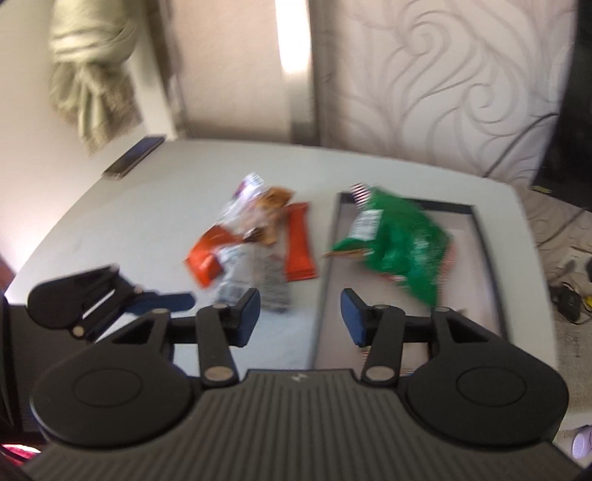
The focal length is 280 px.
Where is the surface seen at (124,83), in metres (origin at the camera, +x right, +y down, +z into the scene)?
(-0.378, -0.316, 0.441)

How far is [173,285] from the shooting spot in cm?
29.1

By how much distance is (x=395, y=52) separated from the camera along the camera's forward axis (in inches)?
15.90

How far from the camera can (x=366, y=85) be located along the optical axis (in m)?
0.472

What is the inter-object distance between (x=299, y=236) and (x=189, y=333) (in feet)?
0.771

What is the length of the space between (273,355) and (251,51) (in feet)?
1.669

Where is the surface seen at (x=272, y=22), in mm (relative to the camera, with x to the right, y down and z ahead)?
(-50, -372, 390)

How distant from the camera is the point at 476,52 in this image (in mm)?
336

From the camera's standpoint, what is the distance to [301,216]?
0.337 m

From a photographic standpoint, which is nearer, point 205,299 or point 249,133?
point 205,299

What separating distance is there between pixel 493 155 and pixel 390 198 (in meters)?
0.397

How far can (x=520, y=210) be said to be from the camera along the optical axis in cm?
33.7

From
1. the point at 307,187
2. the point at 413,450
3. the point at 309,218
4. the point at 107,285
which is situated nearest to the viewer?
the point at 413,450

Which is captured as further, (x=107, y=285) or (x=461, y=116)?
(x=461, y=116)

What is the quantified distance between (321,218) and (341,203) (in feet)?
0.142

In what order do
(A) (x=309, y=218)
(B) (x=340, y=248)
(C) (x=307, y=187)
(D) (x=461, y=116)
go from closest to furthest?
1. (B) (x=340, y=248)
2. (A) (x=309, y=218)
3. (C) (x=307, y=187)
4. (D) (x=461, y=116)

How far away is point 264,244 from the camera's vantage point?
300mm

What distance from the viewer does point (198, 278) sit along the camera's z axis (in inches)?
11.19

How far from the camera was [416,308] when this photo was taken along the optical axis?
248 mm

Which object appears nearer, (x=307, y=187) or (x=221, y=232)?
(x=221, y=232)

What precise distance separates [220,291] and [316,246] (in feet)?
0.409

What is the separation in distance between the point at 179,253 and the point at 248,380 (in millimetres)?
305

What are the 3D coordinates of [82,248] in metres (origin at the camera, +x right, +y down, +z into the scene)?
(-0.352, 0.030, 0.343)
